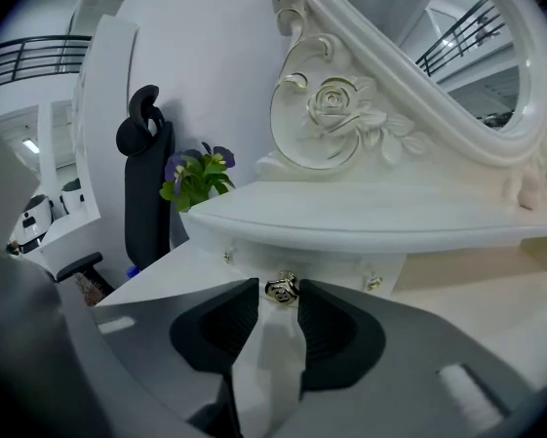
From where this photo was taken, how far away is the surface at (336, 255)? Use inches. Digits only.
4

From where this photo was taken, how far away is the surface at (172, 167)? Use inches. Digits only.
7

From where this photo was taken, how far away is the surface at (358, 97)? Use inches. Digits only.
5

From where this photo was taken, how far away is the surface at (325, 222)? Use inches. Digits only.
3

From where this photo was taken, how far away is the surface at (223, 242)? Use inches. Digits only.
5

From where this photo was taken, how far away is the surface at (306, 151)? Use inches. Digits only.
7

